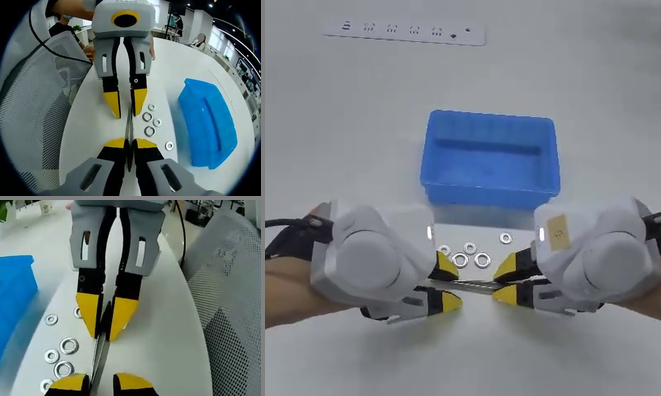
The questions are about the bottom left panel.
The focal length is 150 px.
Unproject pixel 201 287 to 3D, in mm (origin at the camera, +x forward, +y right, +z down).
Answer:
(251, 133, -21)

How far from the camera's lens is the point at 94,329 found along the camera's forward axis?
0.132m

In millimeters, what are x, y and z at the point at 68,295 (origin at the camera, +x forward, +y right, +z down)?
(182, -81, -4)

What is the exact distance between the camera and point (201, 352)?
151 millimetres

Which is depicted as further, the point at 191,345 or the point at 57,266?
the point at 57,266

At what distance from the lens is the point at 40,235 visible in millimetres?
334

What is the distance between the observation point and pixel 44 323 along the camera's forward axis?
0.475 ft

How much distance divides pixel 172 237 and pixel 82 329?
119.79 inches

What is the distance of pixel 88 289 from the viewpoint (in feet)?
0.402

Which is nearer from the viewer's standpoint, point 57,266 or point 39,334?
point 39,334

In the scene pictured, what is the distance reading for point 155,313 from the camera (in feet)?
0.596

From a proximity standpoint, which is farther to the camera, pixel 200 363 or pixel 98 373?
pixel 200 363

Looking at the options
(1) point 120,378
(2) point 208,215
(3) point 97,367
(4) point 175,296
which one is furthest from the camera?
(2) point 208,215

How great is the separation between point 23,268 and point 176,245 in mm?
2631

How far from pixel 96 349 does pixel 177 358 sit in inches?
3.40

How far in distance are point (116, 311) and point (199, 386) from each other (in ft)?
0.390

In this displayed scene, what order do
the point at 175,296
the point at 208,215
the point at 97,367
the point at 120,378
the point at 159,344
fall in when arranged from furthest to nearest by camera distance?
the point at 208,215 > the point at 175,296 > the point at 159,344 > the point at 97,367 > the point at 120,378

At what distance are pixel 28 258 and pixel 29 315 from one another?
74 millimetres

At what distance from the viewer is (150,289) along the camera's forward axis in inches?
8.47

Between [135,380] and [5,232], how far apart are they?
655 mm

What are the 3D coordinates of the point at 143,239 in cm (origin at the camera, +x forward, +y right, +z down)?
(12.0, 1.2, -5.0)

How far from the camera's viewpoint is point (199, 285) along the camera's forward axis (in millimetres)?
257

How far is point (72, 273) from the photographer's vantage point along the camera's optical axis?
0.217 m
